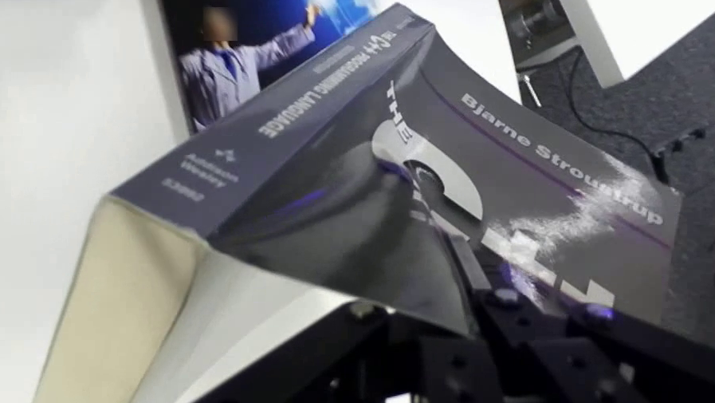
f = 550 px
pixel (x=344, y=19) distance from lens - 385 millimetres
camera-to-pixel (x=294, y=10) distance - 367 millimetres
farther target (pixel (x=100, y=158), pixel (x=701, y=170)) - Pixel (x=701, y=170)
